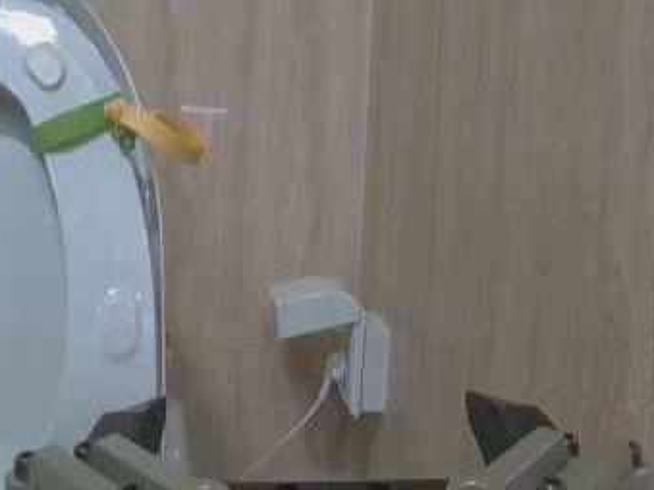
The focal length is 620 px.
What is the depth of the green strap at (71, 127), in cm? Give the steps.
Physical span ≈ 7.1 cm
Endpoints: (32, 143), (104, 115)
Span in the image = √((104 − 32)² + (143 − 115)²) = 77 px
Depth = focal length × physical span / span in the image = 620 × 7.1 / 77 = 57.2 cm
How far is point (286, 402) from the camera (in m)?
0.957
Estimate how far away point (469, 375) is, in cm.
62.4
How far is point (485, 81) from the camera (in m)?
0.614
